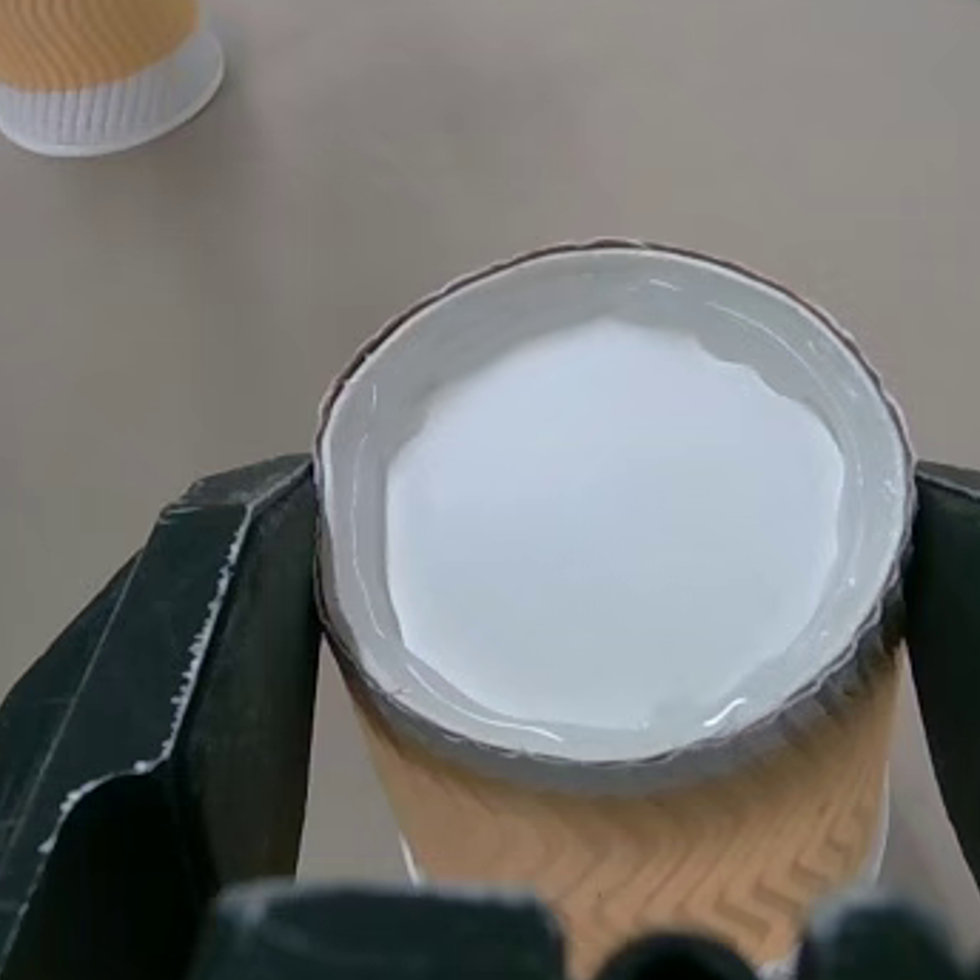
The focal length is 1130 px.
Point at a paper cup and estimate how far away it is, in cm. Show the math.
Position in the image: (613, 471)
Edges: (326, 617), (896, 603)
Apparent span = √((896 - 326)² + (617 - 603)²) = 570 px
True span ≈ 4.7 cm
Distance from the camera = focal length × true span / apparent span = 1130 × 4.7 / 570 = 9.3 cm
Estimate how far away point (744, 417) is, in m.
0.10
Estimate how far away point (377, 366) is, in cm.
11.0
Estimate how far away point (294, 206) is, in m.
0.28
